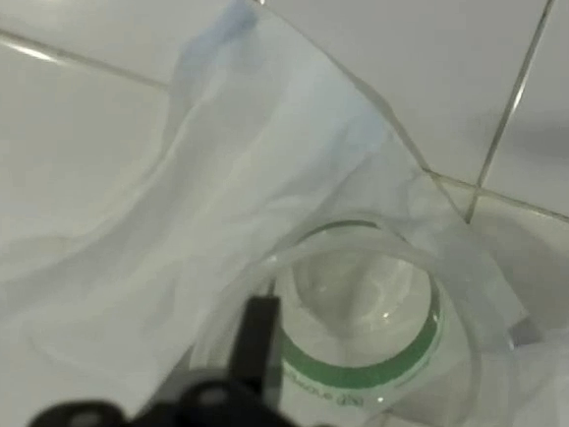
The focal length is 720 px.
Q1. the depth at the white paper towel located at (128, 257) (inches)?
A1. Approximately 12.3in.

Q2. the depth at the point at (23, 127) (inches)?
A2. Approximately 12.3in.

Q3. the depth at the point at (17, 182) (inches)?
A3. Approximately 12.5in.

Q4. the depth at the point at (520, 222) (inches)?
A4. Approximately 12.0in.

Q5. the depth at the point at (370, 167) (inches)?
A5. Approximately 11.6in.

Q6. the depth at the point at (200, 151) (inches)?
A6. Approximately 11.9in.

